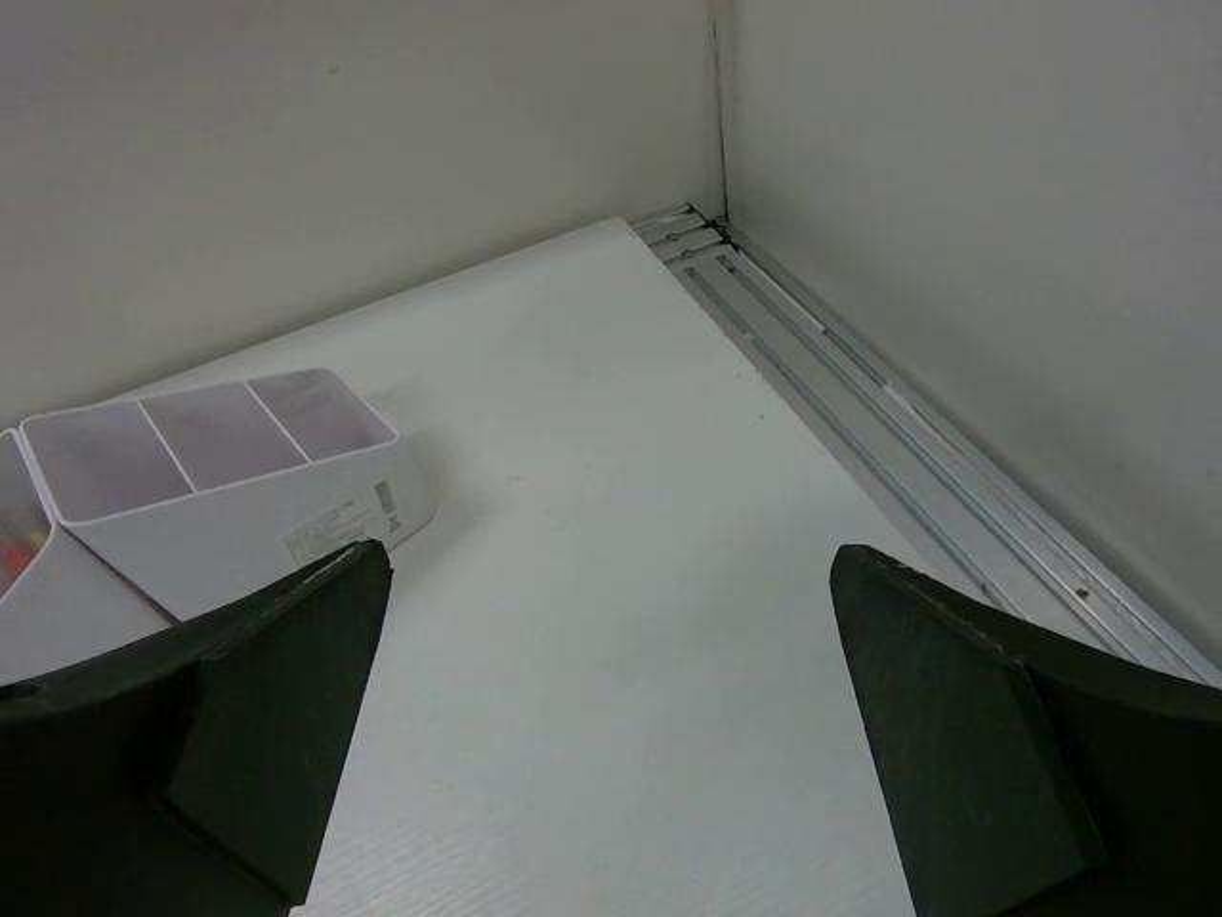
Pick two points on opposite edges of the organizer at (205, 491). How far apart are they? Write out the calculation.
Physical size ≈ 16.2 cm
Edge pixels: (71, 532), (385, 422)
Apparent size = √((385 − 71)² + (532 − 422)²) = 333 px
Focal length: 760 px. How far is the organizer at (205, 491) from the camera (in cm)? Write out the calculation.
Depth = focal length × physical size / apparent size = 760 × 16.2 / 333 = 37.0 cm
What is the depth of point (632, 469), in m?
0.466
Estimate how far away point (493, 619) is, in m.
0.409
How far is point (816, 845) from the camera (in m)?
0.315
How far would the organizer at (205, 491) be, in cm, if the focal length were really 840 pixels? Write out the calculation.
Depth = focal length × physical size / apparent size = 840 × 16.2 / 333 = 40.9 cm
